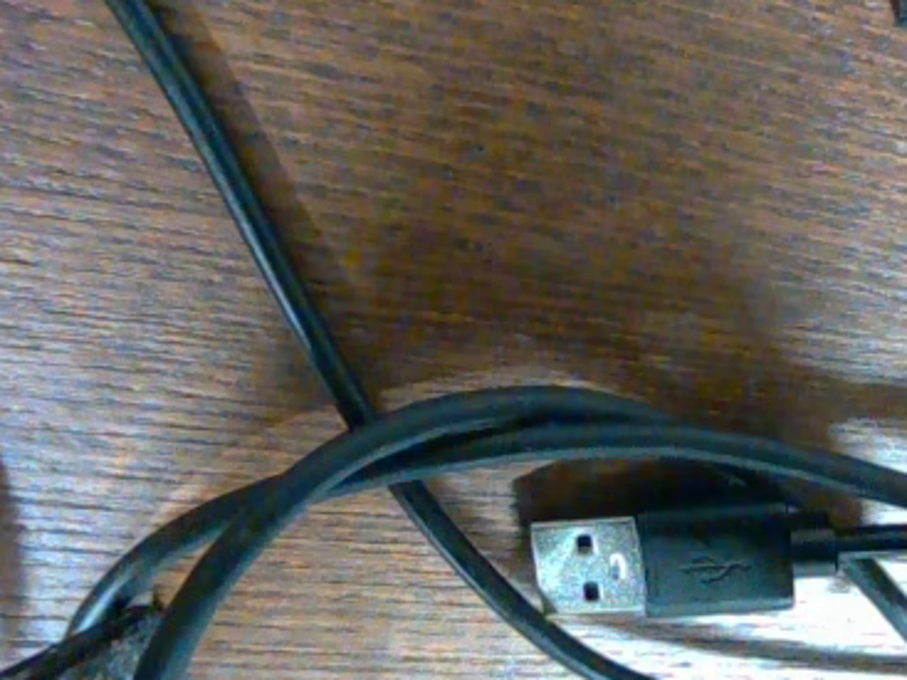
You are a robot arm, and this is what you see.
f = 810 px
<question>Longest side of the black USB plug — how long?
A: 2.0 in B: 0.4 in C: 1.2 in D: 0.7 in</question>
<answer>C: 1.2 in</answer>
